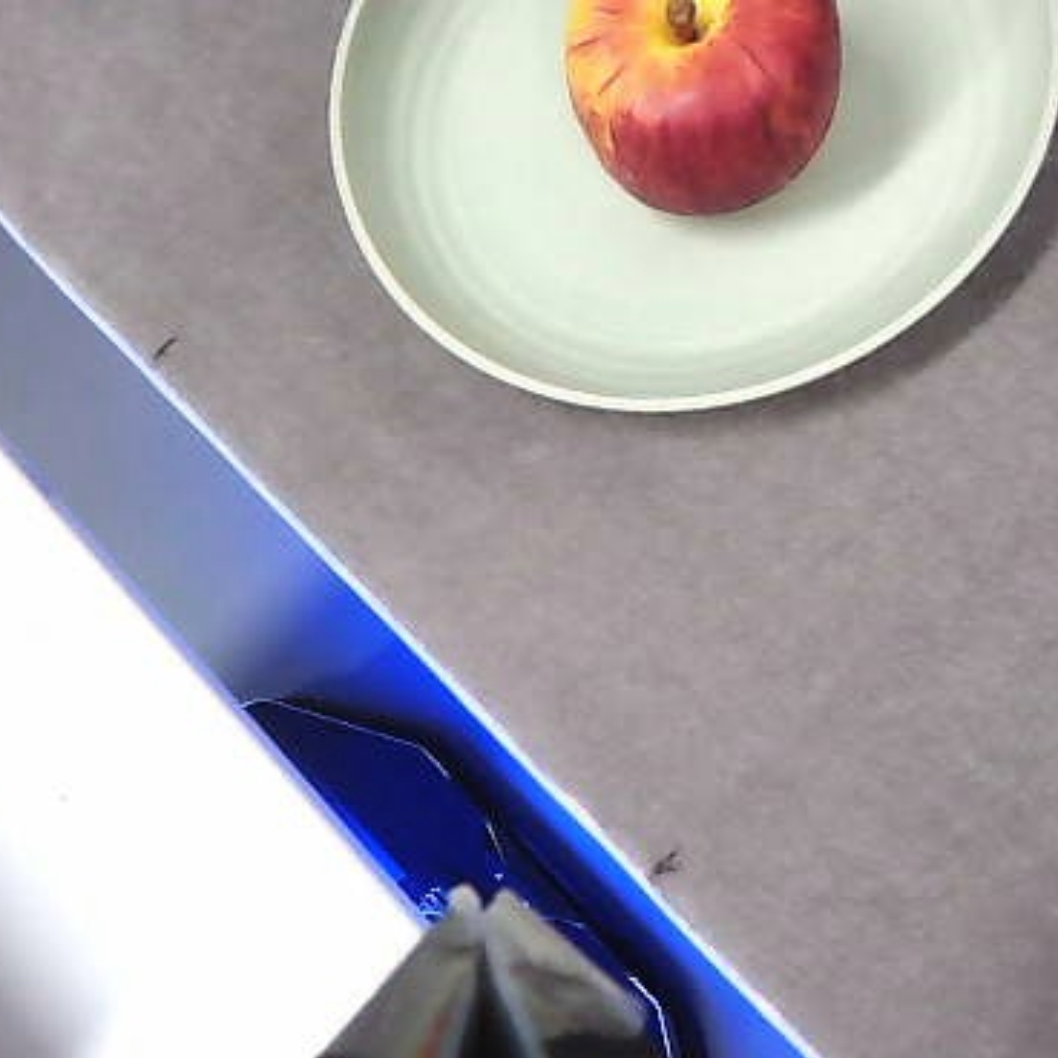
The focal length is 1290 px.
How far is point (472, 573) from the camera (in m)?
0.37
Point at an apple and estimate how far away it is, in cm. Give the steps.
Position in the image: (702, 99)
Opposite edges: (576, 107), (832, 107)
Span in the image = 832 - 576 = 256 px
Physical span: about 6.4 cm
Distance = focal length * physical span / span in the image = 1290 * 6.4 / 256 = 32.2 cm
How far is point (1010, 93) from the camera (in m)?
0.35
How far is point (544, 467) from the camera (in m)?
0.37
